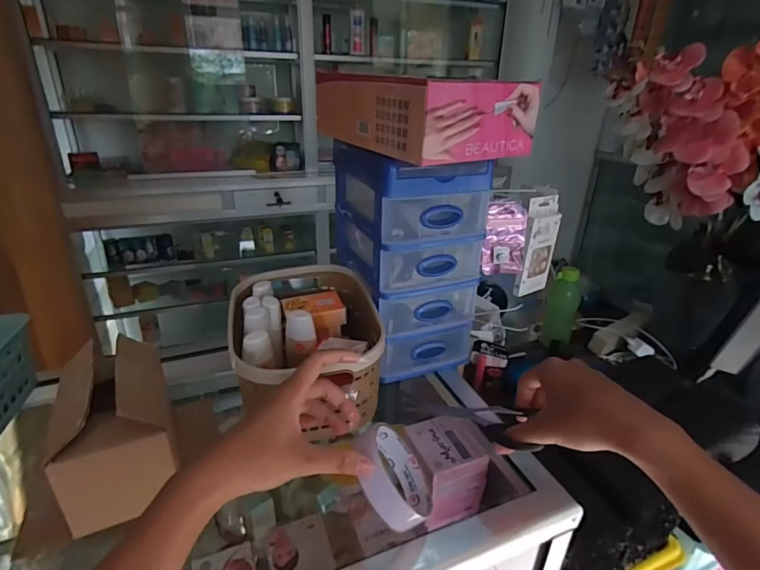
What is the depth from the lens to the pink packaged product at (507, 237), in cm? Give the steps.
Edges: (509, 198), (499, 273)
Physical size across the view ≈ 10.4 cm
Size in the image = √((509 - 499)² + (273 - 198)²) = 76 px
Focal length ≈ 430 px
Distance from the camera = focal length × physical size / size in the image = 430 × 10.4 / 76 = 58.8 cm
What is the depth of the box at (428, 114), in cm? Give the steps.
Edges: (317, 115), (536, 125)
Physical size across the view ≈ 22.8 cm
Size in the image = √((536 - 317)² + (125 - 115)²) = 219 px
Distance from the camera = focal length × physical size / size in the image = 430 × 22.8 / 219 = 44.8 cm
